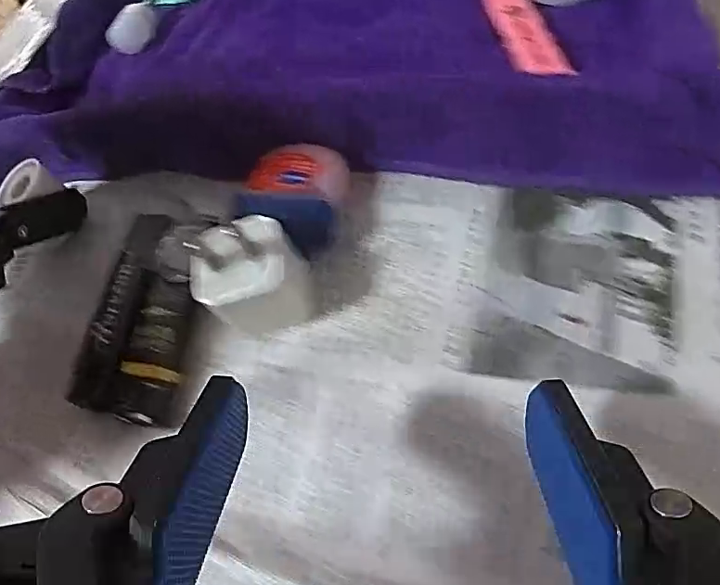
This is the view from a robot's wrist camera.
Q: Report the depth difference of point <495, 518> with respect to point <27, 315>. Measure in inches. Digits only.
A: -3.5
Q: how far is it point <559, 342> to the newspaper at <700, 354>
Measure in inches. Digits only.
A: 1.6
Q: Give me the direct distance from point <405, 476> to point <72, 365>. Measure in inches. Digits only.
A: 5.4
